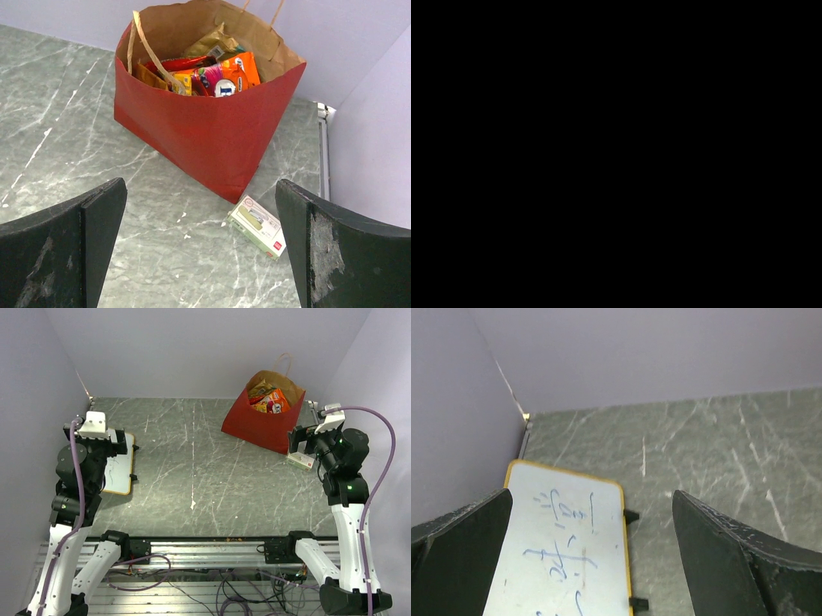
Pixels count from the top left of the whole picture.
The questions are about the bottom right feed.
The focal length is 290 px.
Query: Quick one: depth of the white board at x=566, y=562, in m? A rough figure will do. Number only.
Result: 0.42
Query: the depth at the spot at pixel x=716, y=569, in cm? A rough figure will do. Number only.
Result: 9
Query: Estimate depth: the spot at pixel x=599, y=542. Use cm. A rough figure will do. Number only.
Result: 47
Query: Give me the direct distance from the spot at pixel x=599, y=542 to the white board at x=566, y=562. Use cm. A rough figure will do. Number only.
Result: 7
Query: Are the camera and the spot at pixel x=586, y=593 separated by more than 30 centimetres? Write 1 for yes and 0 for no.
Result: 1
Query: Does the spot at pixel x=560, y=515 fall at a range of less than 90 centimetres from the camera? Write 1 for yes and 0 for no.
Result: 1
